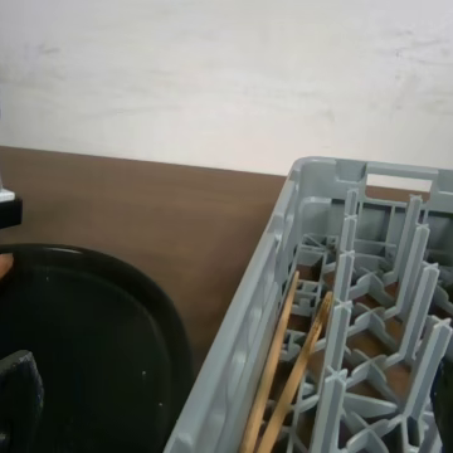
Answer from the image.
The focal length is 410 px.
Q1. From the wrist camera, does the wooden chopstick @ x=268, y=373 show up left or right of the gripper?
A1. right

Q2. Along the tool's pointing axis, how far past the tip is the wooden chopstick @ x=268, y=373 in cm?
A2. 13.8

